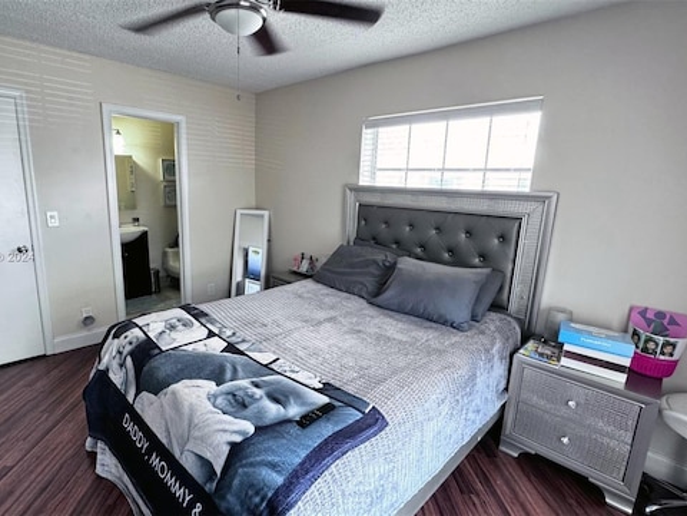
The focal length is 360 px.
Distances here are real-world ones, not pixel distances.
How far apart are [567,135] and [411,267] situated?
1.10m

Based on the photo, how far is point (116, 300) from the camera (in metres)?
2.97

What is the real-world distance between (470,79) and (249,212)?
2.33m

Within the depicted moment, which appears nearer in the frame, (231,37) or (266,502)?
(266,502)

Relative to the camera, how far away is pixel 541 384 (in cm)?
191

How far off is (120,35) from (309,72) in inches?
54.1

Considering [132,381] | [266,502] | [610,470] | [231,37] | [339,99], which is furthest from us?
[339,99]

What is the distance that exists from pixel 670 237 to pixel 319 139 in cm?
238

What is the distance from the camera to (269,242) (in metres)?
3.74

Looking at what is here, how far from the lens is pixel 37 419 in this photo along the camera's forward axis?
195cm

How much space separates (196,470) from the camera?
3.29 feet

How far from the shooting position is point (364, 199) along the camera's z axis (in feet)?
9.50

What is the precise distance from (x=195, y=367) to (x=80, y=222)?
2.17 metres

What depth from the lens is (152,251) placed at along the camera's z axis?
4.26m

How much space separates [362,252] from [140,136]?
10.3 ft

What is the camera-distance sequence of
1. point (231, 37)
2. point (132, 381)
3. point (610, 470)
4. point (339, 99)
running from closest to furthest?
point (132, 381)
point (610, 470)
point (231, 37)
point (339, 99)

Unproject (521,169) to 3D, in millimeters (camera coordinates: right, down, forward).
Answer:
(1050, -528, 2257)

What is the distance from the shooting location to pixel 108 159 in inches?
107

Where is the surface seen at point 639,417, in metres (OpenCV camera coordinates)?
(1.26, 0.69, 1.68)

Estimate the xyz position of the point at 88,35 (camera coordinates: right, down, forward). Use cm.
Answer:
(-165, -143, 214)

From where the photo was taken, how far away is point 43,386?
2.25 metres

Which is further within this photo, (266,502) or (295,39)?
(295,39)
